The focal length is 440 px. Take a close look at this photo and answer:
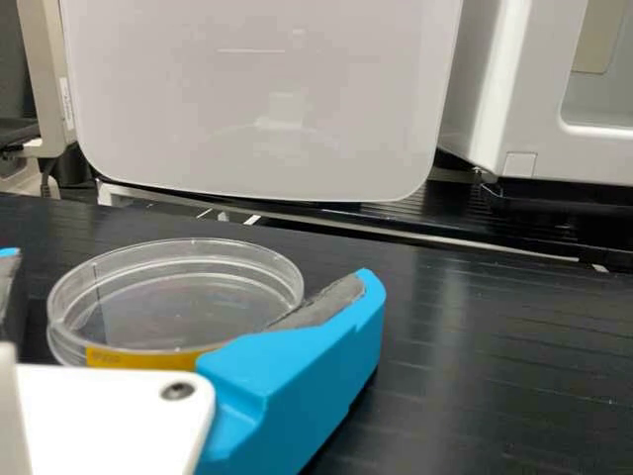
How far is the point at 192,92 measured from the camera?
333 millimetres

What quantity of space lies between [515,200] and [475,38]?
5.00 inches

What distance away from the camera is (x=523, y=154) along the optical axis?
29.6 cm

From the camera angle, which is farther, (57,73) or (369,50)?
(57,73)

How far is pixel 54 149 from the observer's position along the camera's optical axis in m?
0.51

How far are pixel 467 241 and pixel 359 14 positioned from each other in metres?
0.18

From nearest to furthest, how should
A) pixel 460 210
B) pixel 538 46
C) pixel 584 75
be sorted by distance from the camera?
pixel 538 46 → pixel 460 210 → pixel 584 75

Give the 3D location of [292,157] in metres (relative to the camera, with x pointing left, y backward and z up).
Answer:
(0.018, -0.337, 0.060)

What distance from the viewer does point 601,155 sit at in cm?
29.1

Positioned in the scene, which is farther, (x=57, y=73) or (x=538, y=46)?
(x=57, y=73)

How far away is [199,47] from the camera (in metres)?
0.32

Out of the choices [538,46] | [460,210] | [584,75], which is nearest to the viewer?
[538,46]

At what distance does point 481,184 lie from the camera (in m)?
0.33

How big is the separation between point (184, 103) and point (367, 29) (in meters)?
0.14

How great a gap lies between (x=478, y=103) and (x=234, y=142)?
0.598ft

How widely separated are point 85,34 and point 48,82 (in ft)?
0.61

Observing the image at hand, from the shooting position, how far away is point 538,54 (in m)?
0.28

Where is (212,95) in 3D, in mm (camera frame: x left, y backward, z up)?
(77, -331, 105)

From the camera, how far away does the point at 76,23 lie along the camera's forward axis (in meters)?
0.33

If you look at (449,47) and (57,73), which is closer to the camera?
(449,47)

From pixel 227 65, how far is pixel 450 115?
0.622 ft

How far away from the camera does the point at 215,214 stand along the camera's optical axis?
1.208ft

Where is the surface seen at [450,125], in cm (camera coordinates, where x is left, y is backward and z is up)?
(-11.5, -38.3, 9.6)
